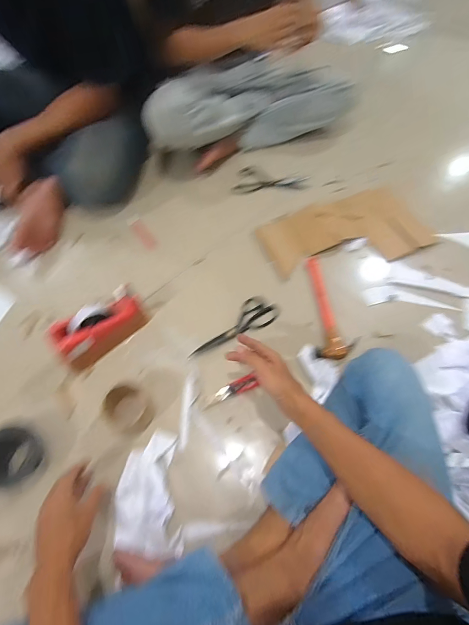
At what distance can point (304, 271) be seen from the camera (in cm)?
80.8

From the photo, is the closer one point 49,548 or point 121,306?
point 49,548

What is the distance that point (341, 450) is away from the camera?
445 millimetres

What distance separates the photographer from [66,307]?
2.564 ft

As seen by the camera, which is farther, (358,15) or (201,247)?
(358,15)

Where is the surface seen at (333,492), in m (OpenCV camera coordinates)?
(0.150, 0.275, 0.490)

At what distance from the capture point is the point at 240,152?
1.093 m

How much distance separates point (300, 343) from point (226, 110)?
759mm

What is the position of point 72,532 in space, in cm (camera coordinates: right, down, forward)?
(-22.6, 30.7, 45.0)

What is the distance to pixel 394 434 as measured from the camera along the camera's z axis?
486 mm

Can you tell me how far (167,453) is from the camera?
602 millimetres

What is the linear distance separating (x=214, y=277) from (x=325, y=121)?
27.99 inches

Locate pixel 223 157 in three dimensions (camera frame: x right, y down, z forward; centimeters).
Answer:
(-3.7, -51.2, 106.3)

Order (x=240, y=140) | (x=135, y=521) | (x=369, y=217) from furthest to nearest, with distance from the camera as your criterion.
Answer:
(x=240, y=140) → (x=369, y=217) → (x=135, y=521)

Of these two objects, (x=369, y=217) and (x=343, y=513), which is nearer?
(x=343, y=513)

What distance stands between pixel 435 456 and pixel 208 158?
38.45 inches

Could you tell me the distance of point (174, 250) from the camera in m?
0.887

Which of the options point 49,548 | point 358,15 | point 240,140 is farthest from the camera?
point 358,15

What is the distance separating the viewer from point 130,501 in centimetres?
56.0

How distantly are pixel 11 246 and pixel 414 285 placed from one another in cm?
106.2

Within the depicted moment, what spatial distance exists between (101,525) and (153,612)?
7.40 inches

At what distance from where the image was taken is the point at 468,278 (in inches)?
32.20

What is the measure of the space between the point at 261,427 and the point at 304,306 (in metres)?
0.297
